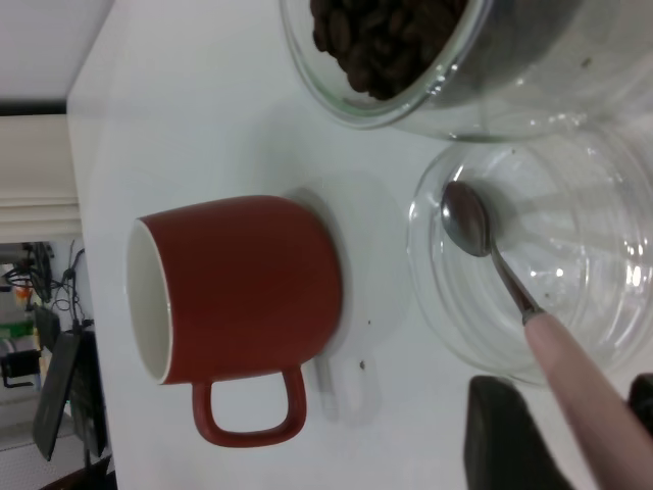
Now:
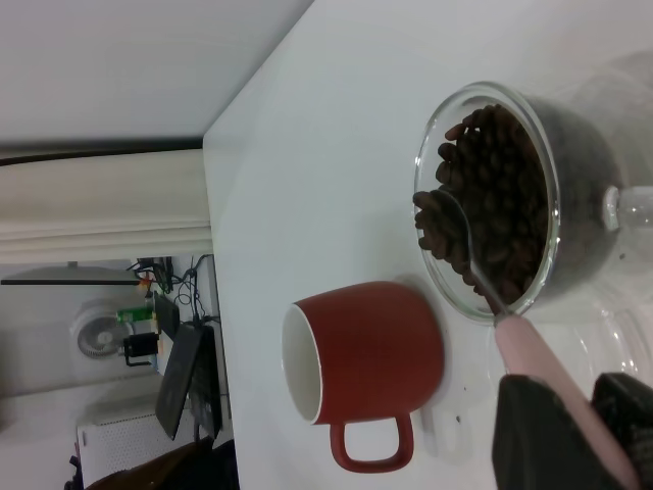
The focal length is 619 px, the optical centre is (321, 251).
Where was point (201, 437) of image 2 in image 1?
[92, 462]
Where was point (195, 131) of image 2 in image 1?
[57, 92]
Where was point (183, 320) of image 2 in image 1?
[63, 329]
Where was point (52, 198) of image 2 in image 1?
out of view
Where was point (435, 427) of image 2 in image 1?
[333, 382]
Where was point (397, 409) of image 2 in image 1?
[282, 360]
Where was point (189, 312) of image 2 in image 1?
[69, 320]
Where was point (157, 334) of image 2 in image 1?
[39, 351]
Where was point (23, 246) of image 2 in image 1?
out of view
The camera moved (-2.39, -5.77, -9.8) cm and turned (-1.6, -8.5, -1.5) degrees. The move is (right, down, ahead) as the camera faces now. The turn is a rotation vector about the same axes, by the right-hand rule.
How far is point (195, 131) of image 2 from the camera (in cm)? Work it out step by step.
Match in image 1: (57, 92)
Lens distortion: small
Corrected for the turn = (57, 92) rotated by (1.6, 8.5, 1.5) degrees = (162, 76)
Shift in y = 76 - 131 = -55 px
Pixels from centre = 76 - 251 = -175 px
Depth = (focal length * move down - pixels from centre * move ahead) / shift = (619 * (-5.77) - (-175) * (-9.8)) / (-55) = (-3571.63 - 1715) / (-55) = -5286.63 / (-55) = 96.1 cm
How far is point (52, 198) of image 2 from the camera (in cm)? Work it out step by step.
Match in image 1: out of view, so can't triangulate
Estimated depth ~ 92.4 cm
